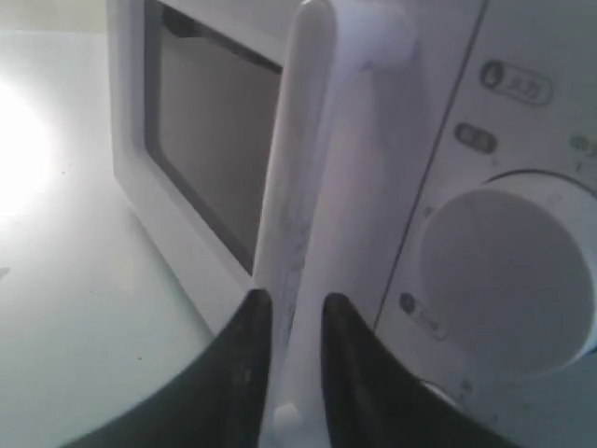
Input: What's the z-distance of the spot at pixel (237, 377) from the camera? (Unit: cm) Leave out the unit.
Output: 8
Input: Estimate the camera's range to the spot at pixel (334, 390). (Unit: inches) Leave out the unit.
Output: 4
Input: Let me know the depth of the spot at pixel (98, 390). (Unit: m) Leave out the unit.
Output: 0.27
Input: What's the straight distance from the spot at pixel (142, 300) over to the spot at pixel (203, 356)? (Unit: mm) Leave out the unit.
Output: 272
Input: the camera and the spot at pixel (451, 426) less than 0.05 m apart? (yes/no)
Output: no
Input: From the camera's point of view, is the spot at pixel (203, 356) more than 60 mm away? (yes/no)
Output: yes
